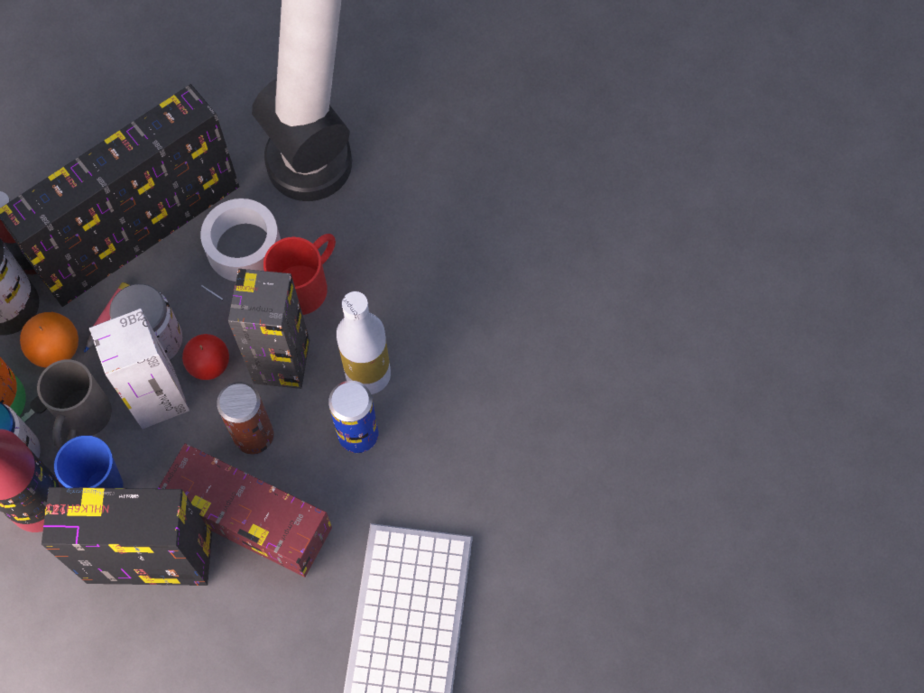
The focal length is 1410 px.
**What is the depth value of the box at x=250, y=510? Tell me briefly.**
The camera is 173 cm from the box at x=250, y=510.

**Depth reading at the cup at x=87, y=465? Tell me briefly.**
179 cm from the camera.

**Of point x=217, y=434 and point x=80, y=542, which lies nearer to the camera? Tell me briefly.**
Point x=80, y=542.

